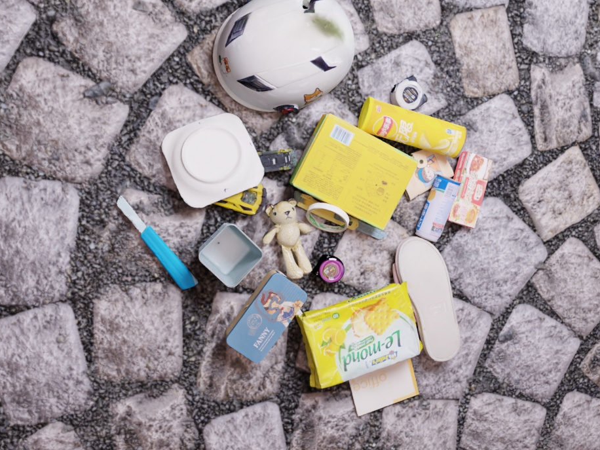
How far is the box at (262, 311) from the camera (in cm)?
117.6
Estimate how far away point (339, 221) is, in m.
1.22
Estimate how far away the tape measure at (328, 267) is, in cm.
121.6
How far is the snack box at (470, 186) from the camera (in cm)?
128.6
